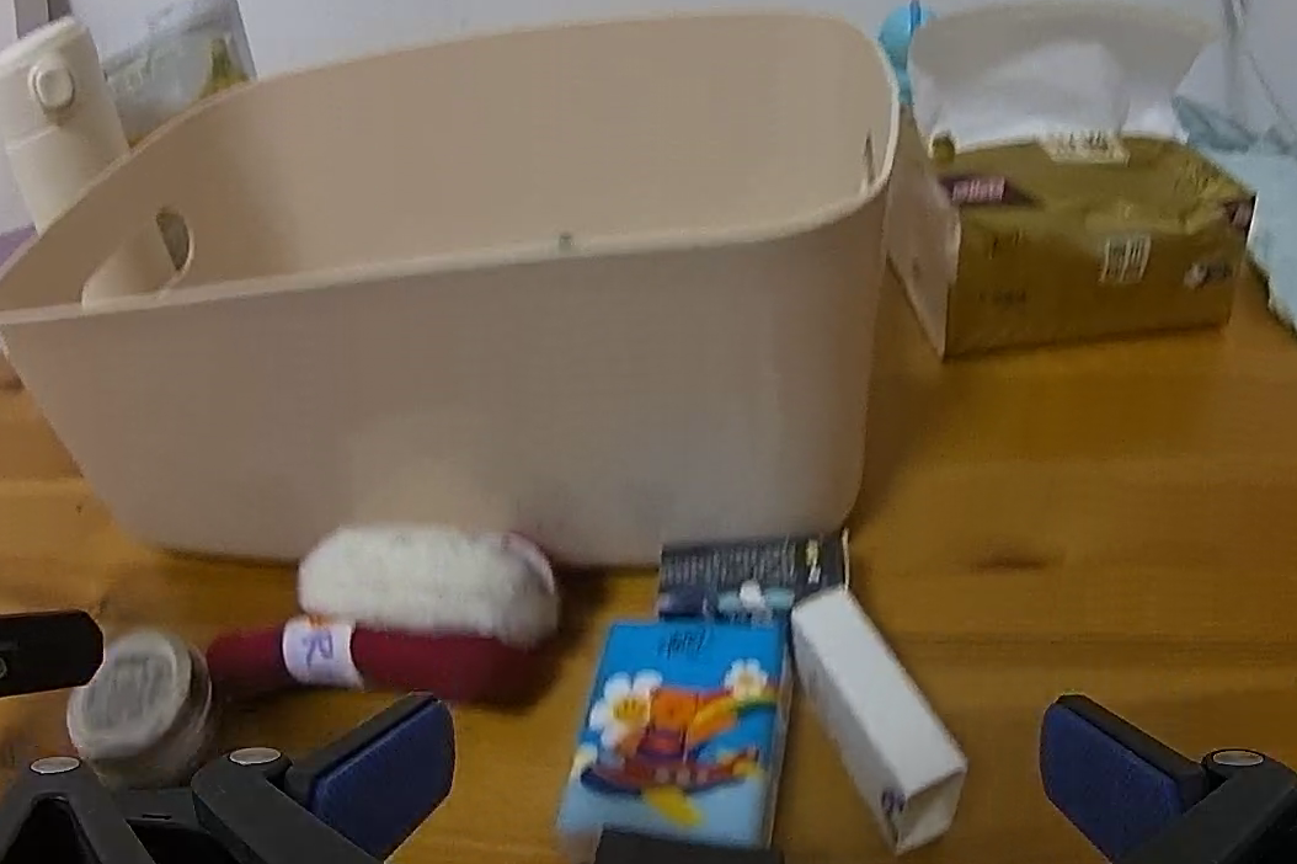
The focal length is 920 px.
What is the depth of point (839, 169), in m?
0.342
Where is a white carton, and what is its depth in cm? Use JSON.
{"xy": [907, 766], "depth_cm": 19.0}
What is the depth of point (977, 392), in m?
0.330
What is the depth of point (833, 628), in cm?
21.9
